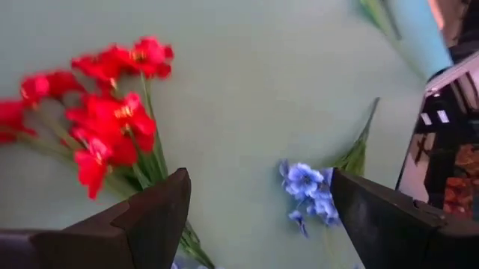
required vertical end effector shift to the red flower at [35, 84], wrist frame: 0.03 m up
the red flower at [35, 84] left/right of gripper: Left
approach-axis distance from the jaw tips to the red flower at [35, 84]: 0.07 m
